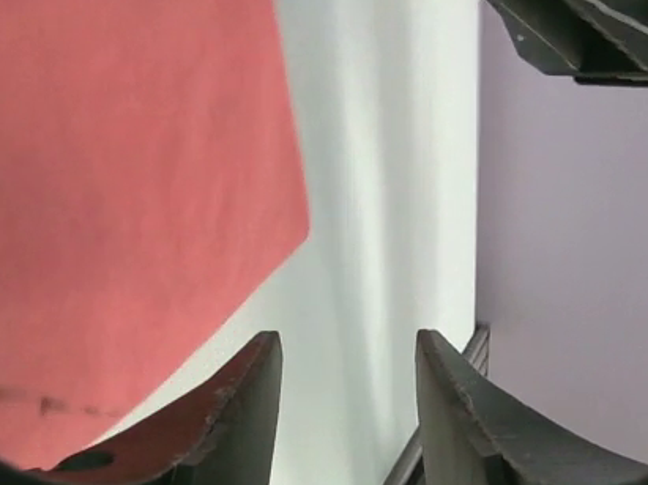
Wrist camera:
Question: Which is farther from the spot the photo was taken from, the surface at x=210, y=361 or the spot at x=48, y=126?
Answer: From the camera's viewpoint, the farther of the surface at x=210, y=361 and the spot at x=48, y=126 is the surface at x=210, y=361.

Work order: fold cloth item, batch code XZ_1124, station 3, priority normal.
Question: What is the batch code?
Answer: The batch code is XZ_1124.

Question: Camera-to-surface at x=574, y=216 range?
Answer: The range from the camera to the surface at x=574, y=216 is 69.3cm.

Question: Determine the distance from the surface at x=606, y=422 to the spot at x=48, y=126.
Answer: The spot at x=48, y=126 lies at a distance from the surface at x=606, y=422 of about 80.0cm.

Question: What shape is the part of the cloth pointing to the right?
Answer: A blunt, angled corner

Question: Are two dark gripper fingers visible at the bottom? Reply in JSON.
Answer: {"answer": "yes"}

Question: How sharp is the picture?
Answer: Rather soft and slightly blurry

